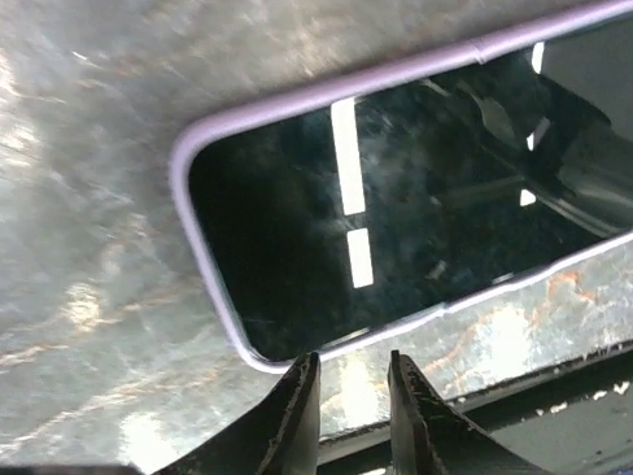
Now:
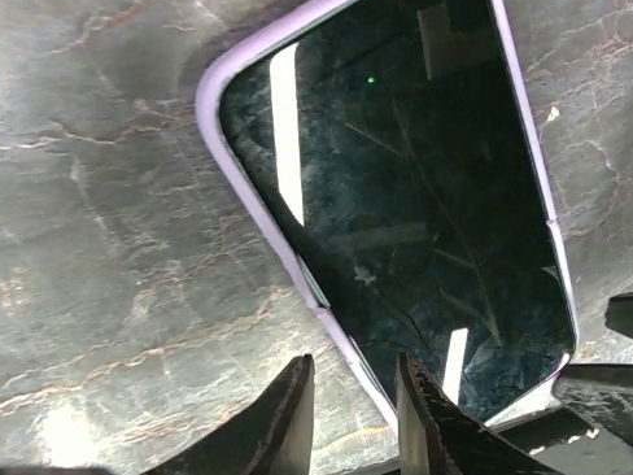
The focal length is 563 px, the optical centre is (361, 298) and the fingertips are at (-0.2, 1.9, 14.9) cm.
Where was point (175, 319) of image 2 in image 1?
[148, 275]
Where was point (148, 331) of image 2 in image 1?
[123, 287]
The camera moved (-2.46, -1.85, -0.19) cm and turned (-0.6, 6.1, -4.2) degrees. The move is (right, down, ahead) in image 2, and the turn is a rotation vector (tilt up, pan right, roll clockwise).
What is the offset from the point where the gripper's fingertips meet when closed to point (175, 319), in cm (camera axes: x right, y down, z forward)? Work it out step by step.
Match in image 1: (148, 275)
Lens distortion: small
Without the rotation = (148, 275) rotated by (0.6, -6.1, 4.2) degrees = (79, 249)
Parallax in x = 79 - 175 = -96 px
Pixels from centre = 79 - 361 = -282 px
Depth = (focal length × move right - pixels from centre × move ahead) / parallax = (563 × (-2.46) - (-282) × (-0.19)) / (-96) = (-1384.98 - 53.58) / (-96) = -1438.56 / (-96) = 15.0 cm
Right of the camera = (x - centre x) × depth / focal length = (175 - 361) × 15.0 / 563 = -5.0 cm
Down from the camera = (y - centre y) × depth / focal length = (319 - 298) × 15.0 / 563 = 0.6 cm
Offset = (right, down, depth) - fingertips = (-5.0, 0.6, 15.0) - (-0.2, 1.9, 14.9) = (-4.8, -1.3, 0.1) cm
Between the fingers? maybe
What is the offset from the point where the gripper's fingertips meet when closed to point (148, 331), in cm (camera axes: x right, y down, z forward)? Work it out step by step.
Match in image 1: (123, 287)
Lens distortion: small
Without the rotation = (123, 287) rotated by (0.6, -6.1, 4.2) degrees = (50, 260)
Parallax in x = 50 - 148 = -98 px
Pixels from centre = 50 - 361 = -311 px
Depth = (focal length × move right - pixels from centre × move ahead) / parallax = (563 × (-2.46) - (-311) × (-0.19)) / (-98) = (-1384.98 - 59.09) / (-98) = -1444.07 / (-98) = 14.7 cm
Right of the camera = (x - centre x) × depth / focal length = (148 - 361) × 14.7 / 563 = -5.6 cm
Down from the camera = (y - centre y) × depth / focal length = (331 - 298) × 14.7 / 563 = 0.9 cm
Offset = (right, down, depth) - fingertips = (-5.6, 0.9, 14.7) - (-0.2, 1.9, 14.9) = (-5.4, -1.0, -0.2) cm
Between the fingers? no
